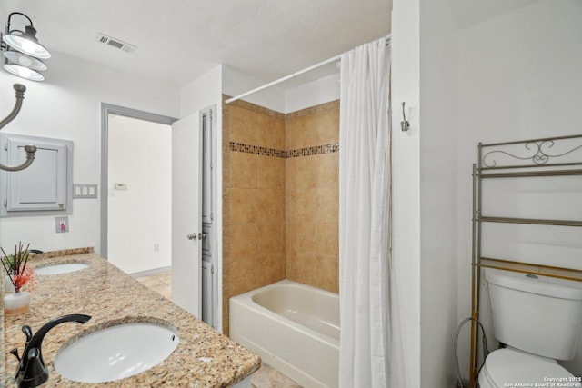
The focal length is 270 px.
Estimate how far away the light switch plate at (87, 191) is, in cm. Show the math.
Edge pixels: (73, 191), (98, 191)
Physical size ~ 20.4 cm
Apparent size = 98 - 73 = 25 px
Distance = focal length * physical size / apparent size = 270 * 20.4 / 25 = 220.3 cm
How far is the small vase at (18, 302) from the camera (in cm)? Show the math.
Edge pixels: (3, 303), (30, 303)
Physical size ~ 10.6 cm
Apparent size = 30 - 3 = 27 px
Distance = focal length * physical size / apparent size = 270 * 10.6 / 27 = 106.0 cm
